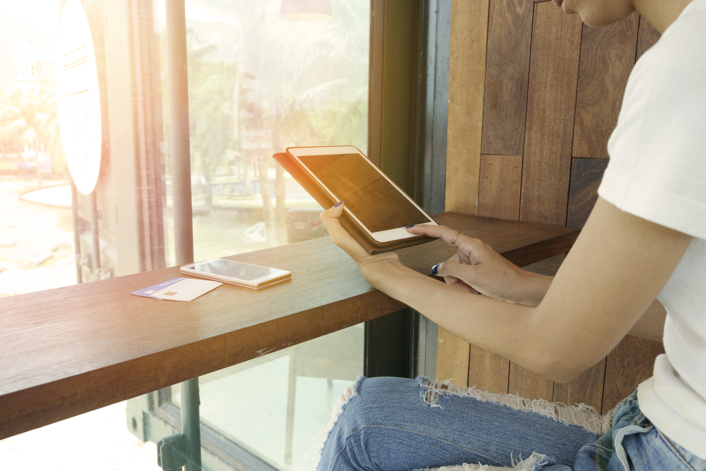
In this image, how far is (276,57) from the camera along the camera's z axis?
1358 millimetres

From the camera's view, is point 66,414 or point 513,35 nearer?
point 66,414

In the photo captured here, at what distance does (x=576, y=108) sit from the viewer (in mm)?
1216

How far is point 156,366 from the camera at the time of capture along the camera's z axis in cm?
52

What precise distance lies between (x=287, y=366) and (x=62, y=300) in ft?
3.18

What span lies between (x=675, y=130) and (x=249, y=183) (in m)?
1.09

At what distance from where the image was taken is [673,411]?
0.51m

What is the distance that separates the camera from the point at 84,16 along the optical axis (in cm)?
101

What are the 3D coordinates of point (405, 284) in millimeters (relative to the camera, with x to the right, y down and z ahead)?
(73, 68, 710)

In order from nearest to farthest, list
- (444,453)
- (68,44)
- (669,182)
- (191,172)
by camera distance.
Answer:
(669,182), (444,453), (68,44), (191,172)

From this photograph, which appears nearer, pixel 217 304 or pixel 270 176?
pixel 217 304

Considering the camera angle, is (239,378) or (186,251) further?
(239,378)

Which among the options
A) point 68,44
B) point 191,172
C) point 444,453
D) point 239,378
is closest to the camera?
point 444,453

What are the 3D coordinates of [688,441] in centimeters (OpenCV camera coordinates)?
(32, 20, 48)

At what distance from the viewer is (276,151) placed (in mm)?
1416

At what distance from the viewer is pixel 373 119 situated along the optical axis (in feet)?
5.08

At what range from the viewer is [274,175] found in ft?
4.66

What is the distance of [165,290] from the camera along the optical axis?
74cm

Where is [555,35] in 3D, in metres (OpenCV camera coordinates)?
(0.49, -0.48, 1.23)

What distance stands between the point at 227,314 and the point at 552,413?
49 centimetres

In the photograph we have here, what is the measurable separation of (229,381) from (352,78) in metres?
0.96

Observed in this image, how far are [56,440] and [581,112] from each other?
142 centimetres

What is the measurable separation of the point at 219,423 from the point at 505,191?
1.04 meters
